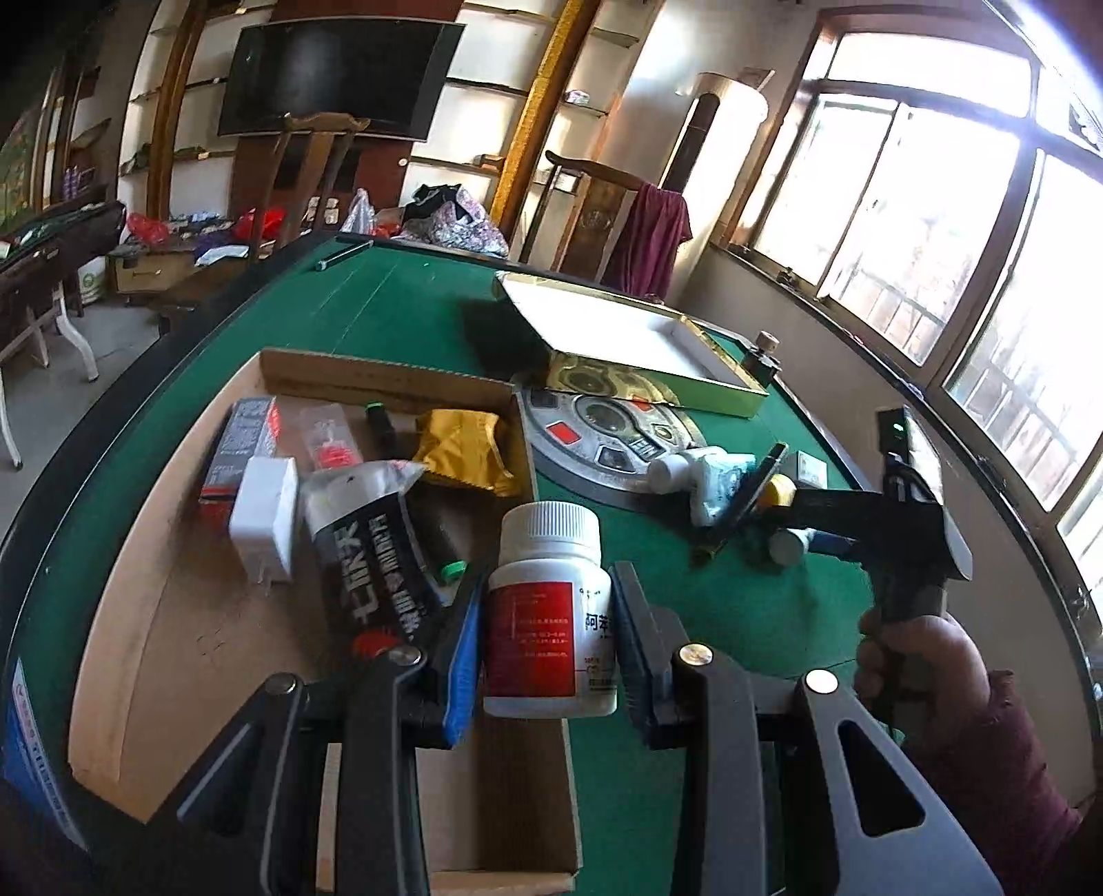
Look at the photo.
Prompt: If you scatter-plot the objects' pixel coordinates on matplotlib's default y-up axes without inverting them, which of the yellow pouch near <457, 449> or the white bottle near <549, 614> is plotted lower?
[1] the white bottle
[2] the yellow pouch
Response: 2

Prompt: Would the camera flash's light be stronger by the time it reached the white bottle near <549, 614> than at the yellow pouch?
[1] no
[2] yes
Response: 2

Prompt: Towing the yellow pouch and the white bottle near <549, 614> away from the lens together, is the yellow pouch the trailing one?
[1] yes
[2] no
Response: 2

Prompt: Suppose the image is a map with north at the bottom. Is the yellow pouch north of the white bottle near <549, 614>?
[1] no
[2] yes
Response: 1

